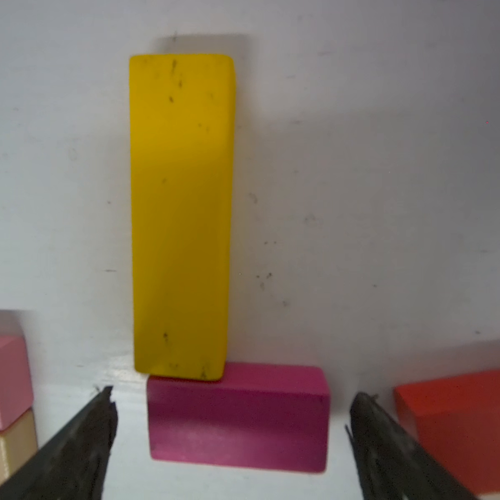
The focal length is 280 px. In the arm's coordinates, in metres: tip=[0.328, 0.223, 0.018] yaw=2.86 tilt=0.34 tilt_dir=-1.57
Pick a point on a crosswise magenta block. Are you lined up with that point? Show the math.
Crosswise magenta block: at (237, 432)
Spot straight below the gripper: (238, 411)
Error right in the picture ≈ 0.000 m
Error up in the picture ≈ -0.007 m
Picture right, in the arm's axes = (cos(yaw), sin(yaw)) = (cos(2.86), sin(2.86)) = (-0.961, 0.278)
Picture up, in the arm's axes = (-sin(yaw), cos(yaw)) = (-0.278, -0.961)
Move = error right × picture right + error up × picture up = 0.000 × (-0.961, 0.278) + (-0.007) × (-0.278, -0.961) = (0.002, 0.007) m
New position = tip + move = (0.328, 0.223) + (0.002, 0.007) = (0.330, 0.230) m
Length of the move = √(0.002² + 0.007²) = 0.007 m
Lined up (within 0.02 m)? 0.007 < 0.02, so yes
